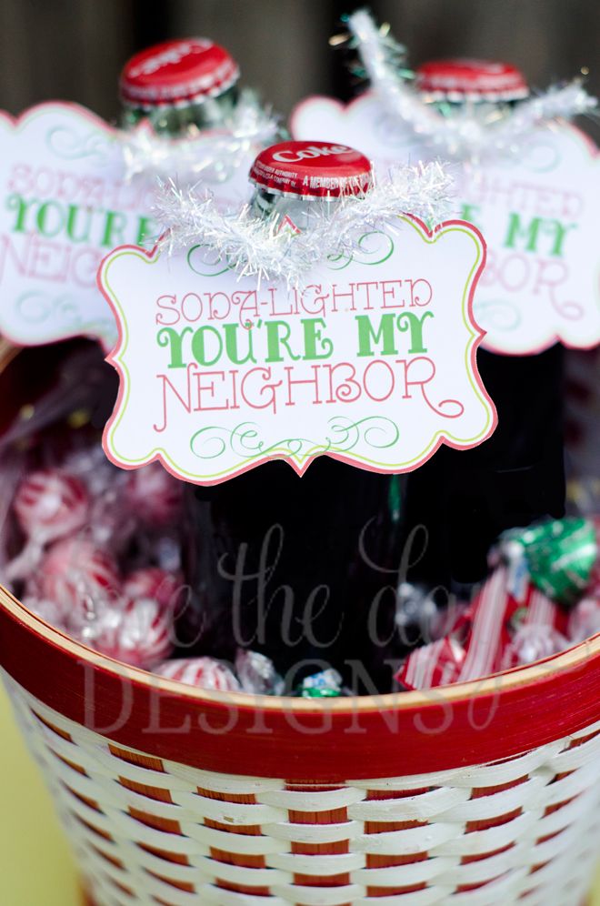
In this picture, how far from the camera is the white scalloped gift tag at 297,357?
35.8cm
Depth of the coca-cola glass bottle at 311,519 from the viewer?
39.6cm
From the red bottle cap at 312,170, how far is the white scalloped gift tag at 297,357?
4.5cm
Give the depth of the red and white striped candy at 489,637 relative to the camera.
40.7cm
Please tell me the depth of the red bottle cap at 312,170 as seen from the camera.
35.0cm
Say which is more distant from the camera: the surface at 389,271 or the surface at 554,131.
the surface at 554,131
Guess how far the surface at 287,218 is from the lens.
36.1cm
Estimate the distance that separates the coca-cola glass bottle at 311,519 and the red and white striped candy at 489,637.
6.1cm
